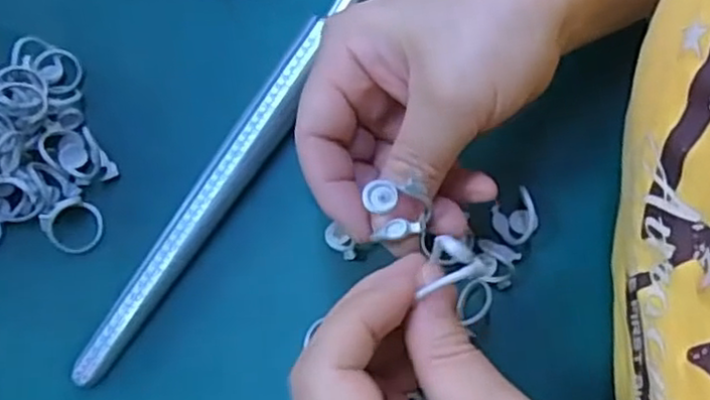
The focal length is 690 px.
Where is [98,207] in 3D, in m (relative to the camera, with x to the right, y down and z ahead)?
(-0.113, 0.003, 0.310)

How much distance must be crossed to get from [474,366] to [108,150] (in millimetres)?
199

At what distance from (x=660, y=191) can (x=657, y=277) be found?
0.085 feet

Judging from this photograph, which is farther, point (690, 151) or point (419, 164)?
point (419, 164)

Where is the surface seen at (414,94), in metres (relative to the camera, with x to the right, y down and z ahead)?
(0.019, -0.035, 0.225)

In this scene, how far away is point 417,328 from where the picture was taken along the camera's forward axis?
21.0 centimetres

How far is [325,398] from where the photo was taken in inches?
7.13

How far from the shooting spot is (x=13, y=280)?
1.001 ft

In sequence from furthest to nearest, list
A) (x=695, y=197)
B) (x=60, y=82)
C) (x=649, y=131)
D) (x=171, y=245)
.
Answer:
1. (x=60, y=82)
2. (x=171, y=245)
3. (x=649, y=131)
4. (x=695, y=197)

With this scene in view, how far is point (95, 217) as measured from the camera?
310 mm

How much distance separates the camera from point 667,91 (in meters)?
0.210

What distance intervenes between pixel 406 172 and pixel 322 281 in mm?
85

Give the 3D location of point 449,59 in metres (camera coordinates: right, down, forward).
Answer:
(0.030, -0.045, 0.219)

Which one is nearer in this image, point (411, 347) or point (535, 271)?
point (411, 347)

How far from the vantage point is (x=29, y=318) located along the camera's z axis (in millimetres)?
300

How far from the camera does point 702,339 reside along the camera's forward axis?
181 millimetres

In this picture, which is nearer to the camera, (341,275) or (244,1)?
(341,275)

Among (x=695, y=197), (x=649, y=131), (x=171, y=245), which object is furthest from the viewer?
(x=171, y=245)

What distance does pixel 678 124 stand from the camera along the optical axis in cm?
20.4

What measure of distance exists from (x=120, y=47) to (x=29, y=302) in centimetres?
12.4

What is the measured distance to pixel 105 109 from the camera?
0.324 meters

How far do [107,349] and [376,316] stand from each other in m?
0.140
